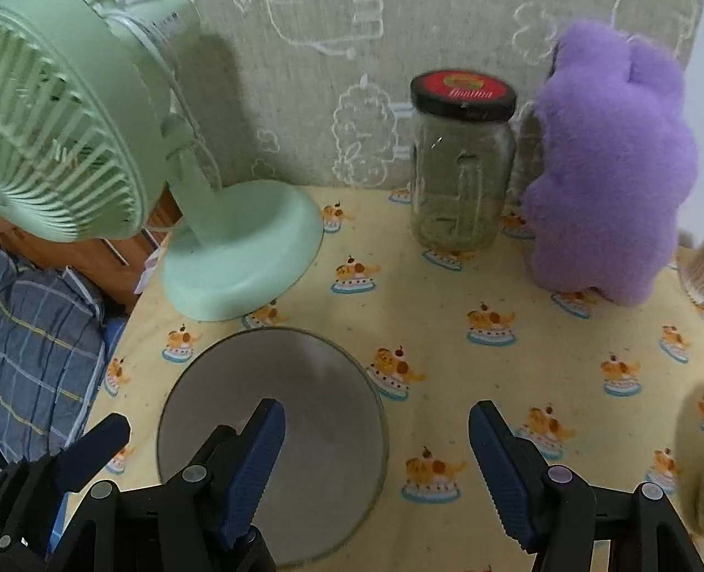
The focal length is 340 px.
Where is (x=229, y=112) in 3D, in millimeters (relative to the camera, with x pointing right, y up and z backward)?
(-131, 185, -311)

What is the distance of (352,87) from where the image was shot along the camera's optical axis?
26.9cm

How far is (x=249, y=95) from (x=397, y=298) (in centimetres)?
24.7

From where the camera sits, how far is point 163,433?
0.15 meters

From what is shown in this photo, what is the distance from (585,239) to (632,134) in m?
0.09

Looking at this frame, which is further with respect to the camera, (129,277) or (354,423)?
(129,277)

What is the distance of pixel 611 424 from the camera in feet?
0.57

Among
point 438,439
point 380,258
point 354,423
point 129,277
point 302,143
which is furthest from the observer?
point 129,277

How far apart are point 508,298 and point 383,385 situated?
12.1 centimetres

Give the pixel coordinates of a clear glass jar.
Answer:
(462, 183)

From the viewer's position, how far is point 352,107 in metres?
0.28

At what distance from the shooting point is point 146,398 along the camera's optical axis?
24.1 cm

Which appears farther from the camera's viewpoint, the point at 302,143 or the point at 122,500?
the point at 302,143

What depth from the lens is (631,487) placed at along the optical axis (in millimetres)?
143

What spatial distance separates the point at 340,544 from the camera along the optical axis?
0.12 metres

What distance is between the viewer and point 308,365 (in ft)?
0.58

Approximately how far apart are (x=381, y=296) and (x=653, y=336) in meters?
0.24

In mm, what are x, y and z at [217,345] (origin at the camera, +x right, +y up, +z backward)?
(-77, -32, -181)
